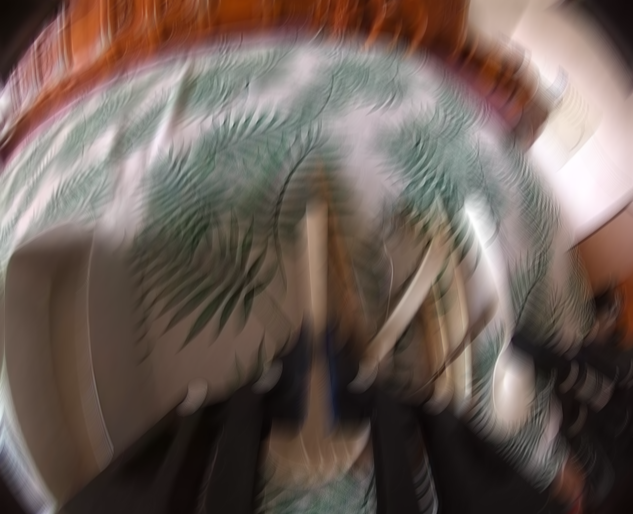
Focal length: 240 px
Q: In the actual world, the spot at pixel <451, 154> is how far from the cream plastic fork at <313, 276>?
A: roughly 213 mm
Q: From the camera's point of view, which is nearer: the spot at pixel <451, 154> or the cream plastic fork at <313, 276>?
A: the cream plastic fork at <313, 276>
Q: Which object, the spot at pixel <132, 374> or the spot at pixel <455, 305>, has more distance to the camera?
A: the spot at pixel <455, 305>
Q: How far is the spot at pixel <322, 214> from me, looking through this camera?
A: roughly 151 mm
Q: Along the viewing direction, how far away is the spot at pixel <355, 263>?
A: roughly 152 mm
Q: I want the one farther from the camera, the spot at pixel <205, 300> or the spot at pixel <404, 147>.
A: the spot at pixel <404, 147>
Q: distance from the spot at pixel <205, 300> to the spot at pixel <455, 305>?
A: roughly 165 mm
